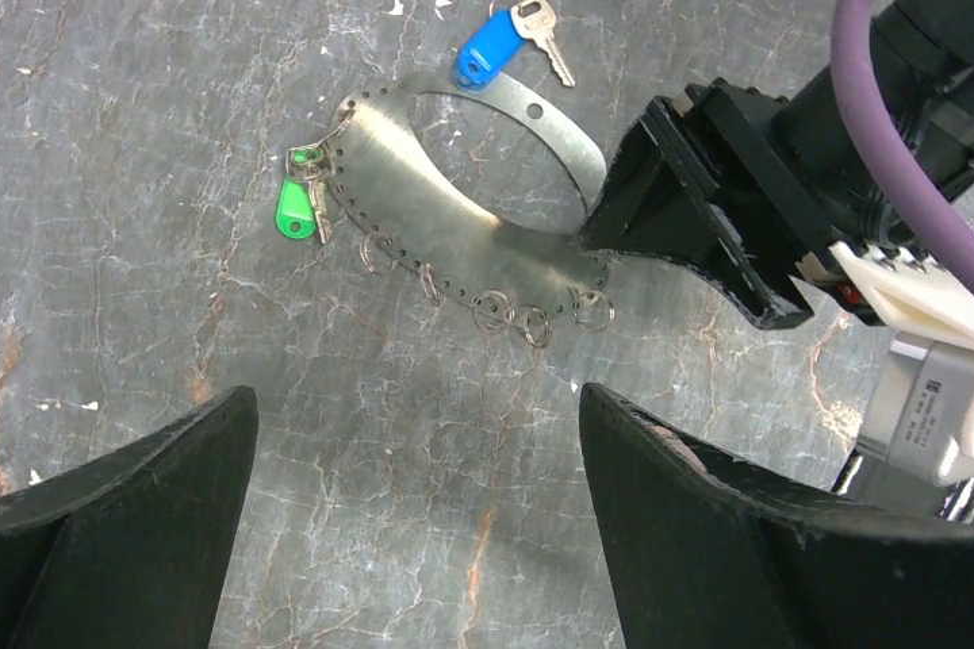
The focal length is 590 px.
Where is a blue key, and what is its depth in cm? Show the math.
Pixel: (495, 43)
Endpoints: (472, 37), (503, 67)
Apparent size = sqrt((503 - 472)**2 + (67 - 37)**2) = 43 px
Physical size ~ 2.3 cm
Distance = focal length * physical size / apparent size = 590 * 2.3 / 43 = 31.6 cm
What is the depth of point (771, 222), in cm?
20.1
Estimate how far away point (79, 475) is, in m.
0.093
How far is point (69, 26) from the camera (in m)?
0.303
